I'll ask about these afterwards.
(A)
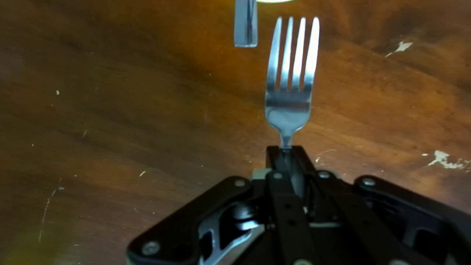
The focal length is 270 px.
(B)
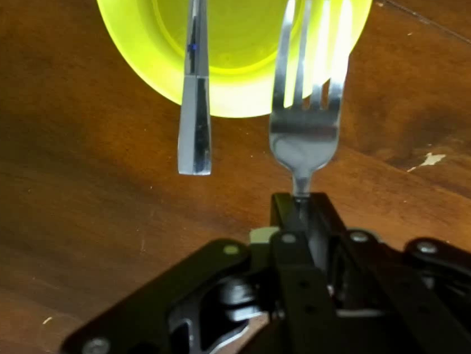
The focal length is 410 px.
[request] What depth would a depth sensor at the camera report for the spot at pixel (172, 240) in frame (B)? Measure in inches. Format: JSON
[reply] {"answer_in": 10.0}
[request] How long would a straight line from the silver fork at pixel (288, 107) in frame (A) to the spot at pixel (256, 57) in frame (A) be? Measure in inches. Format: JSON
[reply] {"answer_in": 3.3}
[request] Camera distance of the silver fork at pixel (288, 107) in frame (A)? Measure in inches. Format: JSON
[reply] {"answer_in": 6.6}
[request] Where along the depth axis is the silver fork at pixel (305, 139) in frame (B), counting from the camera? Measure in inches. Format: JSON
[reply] {"answer_in": 6.5}
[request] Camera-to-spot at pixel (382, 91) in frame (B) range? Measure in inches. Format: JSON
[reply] {"answer_in": 9.5}
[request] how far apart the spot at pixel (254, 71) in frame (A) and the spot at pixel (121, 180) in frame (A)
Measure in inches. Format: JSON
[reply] {"answer_in": 6.3}
